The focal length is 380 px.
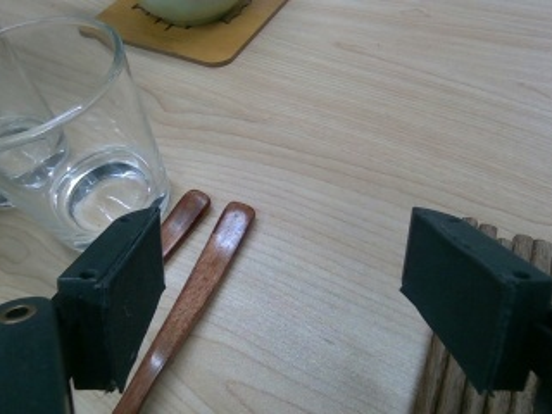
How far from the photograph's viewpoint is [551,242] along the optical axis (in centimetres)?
17.4

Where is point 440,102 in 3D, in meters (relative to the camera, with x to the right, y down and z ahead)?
(0.097, -0.062, 0.228)

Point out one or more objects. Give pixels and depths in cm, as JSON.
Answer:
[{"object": "slatted wooden mat", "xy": [454, 380], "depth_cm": 13.9}]

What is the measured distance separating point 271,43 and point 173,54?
7.2cm

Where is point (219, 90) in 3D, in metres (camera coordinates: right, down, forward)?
(-0.037, -0.077, 0.246)

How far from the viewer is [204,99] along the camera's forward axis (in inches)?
9.53

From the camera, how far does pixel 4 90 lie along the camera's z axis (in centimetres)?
15.8

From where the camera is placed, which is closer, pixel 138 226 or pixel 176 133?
pixel 138 226

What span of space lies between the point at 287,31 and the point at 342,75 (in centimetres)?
6.5

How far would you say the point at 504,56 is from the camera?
24.9 cm

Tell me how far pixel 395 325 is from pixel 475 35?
21.6 cm

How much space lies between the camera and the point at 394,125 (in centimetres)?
22.0

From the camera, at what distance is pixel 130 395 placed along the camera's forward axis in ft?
0.443

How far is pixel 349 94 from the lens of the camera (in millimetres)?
237

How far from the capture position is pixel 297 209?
0.190 metres

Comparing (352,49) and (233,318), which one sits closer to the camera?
(233,318)

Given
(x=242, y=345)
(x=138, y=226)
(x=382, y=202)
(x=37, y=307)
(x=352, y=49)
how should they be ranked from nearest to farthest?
1. (x=37, y=307)
2. (x=138, y=226)
3. (x=242, y=345)
4. (x=382, y=202)
5. (x=352, y=49)

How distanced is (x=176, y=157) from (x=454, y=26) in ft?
0.707
